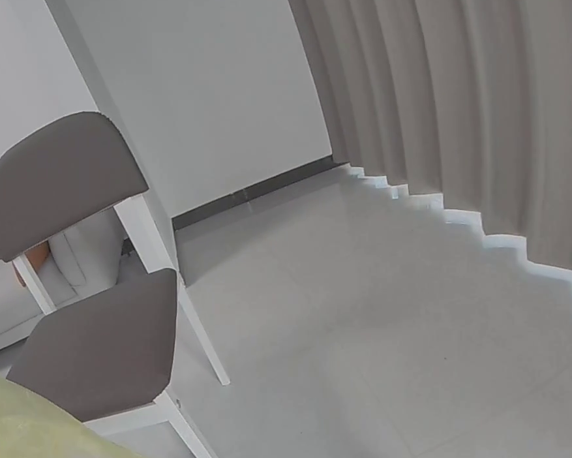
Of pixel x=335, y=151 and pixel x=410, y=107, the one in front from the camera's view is pixel x=410, y=107.
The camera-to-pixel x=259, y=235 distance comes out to 5.8 feet.
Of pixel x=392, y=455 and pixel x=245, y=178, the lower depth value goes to pixel x=392, y=455.
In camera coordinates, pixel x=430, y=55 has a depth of 4.0 feet.
